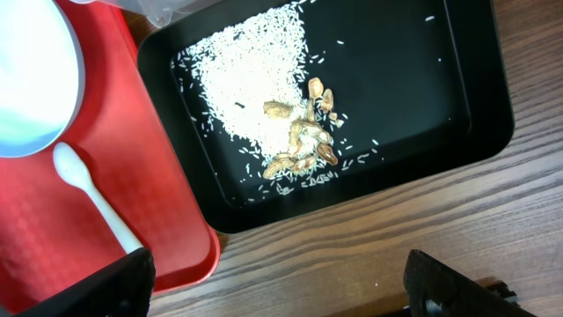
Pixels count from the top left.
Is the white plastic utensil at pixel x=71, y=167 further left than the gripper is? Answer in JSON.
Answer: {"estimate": true}
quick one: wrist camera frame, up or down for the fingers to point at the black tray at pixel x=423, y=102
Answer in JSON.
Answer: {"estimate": "up"}
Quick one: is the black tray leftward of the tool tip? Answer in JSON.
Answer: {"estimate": false}
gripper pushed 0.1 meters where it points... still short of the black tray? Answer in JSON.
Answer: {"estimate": true}
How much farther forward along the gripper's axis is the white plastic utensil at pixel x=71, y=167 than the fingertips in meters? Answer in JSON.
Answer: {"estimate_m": 0.193}
